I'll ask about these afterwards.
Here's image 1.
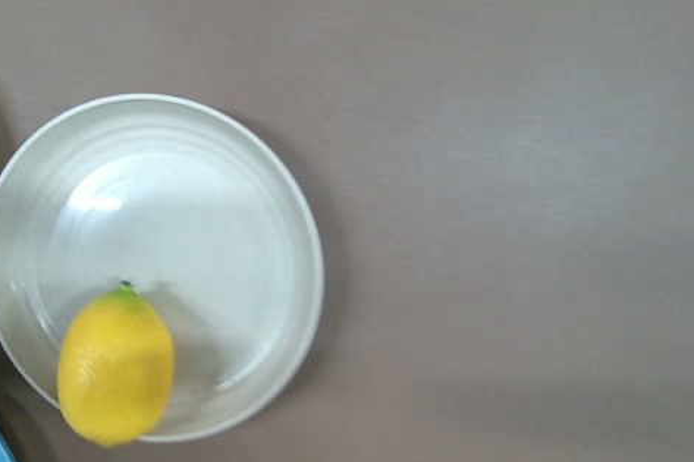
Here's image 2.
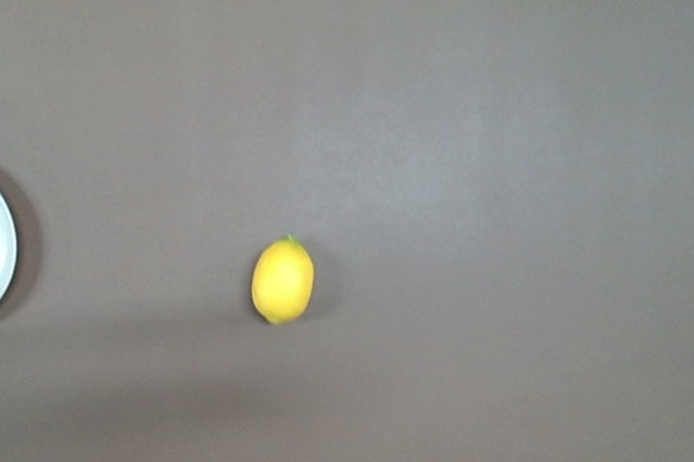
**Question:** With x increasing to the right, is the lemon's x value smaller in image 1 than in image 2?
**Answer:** yes

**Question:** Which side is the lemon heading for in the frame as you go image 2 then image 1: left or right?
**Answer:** left

